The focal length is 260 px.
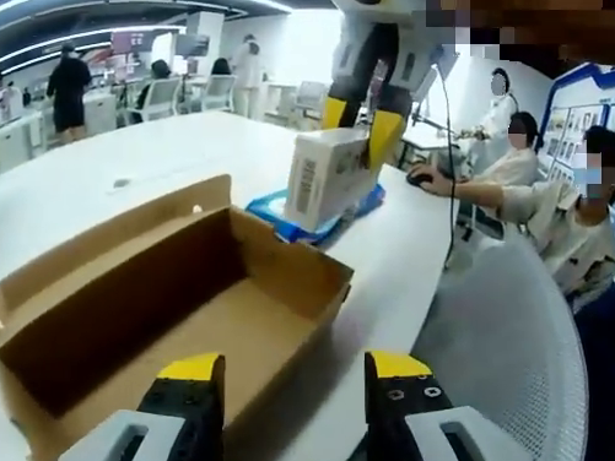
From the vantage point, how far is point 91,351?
6.10 inches

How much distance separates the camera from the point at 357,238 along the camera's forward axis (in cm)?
43.2

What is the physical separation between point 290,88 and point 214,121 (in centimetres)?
413.0

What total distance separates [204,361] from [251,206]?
306mm

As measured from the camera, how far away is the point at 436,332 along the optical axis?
0.287 metres

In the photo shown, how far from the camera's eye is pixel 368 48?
0.177 m

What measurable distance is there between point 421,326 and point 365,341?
88mm

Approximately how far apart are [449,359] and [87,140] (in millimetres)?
1191

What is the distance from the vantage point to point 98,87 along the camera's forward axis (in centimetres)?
230.7

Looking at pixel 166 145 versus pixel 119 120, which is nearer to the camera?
pixel 166 145

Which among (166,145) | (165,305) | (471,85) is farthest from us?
(471,85)

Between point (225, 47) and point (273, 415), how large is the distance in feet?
21.332

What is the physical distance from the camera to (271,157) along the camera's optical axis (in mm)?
682

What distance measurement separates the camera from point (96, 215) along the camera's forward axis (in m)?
0.350

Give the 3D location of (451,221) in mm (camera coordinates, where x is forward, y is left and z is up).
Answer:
(521, -324, 23)

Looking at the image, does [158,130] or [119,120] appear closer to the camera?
[158,130]

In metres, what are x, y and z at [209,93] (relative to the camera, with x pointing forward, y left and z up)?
(2.708, 1.182, 1.698)

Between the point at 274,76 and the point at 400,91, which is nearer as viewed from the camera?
the point at 400,91

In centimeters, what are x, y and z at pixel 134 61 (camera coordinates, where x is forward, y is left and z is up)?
(224.0, 217.6, 221.4)

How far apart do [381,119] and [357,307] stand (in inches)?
8.70

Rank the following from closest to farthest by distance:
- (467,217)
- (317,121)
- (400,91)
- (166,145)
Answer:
(400,91) → (166,145) → (467,217) → (317,121)

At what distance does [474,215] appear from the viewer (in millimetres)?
1514

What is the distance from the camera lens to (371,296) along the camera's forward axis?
12.86 inches
